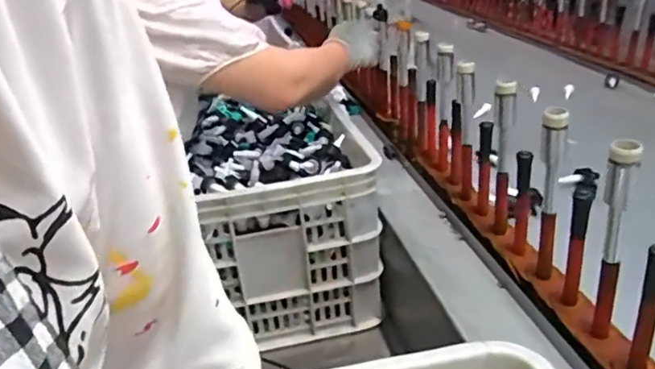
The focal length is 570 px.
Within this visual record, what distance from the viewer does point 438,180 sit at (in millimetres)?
975

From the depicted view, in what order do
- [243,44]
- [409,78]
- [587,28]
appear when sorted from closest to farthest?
[243,44]
[409,78]
[587,28]

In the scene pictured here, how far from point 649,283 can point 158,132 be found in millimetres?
457

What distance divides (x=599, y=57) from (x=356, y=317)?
1.221 meters

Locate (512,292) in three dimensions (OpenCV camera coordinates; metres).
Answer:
(0.229, 0.134, 0.703)

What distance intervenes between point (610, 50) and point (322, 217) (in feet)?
4.403

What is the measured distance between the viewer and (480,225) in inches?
33.34

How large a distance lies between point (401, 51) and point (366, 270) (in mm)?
467

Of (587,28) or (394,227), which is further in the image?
(587,28)

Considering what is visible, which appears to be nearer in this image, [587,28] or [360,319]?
[360,319]

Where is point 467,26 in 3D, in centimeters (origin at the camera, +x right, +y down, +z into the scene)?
(56.0, -62.7, 227.1)

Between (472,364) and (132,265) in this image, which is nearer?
(132,265)

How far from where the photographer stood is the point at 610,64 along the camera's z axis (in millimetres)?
1644

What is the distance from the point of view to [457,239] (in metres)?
0.826

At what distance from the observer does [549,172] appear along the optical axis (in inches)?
25.26

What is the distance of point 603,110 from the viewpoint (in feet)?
4.544

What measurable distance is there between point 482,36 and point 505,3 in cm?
38.3

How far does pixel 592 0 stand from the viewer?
177.0 centimetres

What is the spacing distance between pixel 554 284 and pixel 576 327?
6.9 cm

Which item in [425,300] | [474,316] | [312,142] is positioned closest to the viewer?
[474,316]

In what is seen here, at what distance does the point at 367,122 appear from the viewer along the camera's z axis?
4.152 ft

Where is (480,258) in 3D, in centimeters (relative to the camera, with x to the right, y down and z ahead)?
(20.8, 10.0, 77.4)

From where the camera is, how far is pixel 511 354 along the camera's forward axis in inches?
18.44
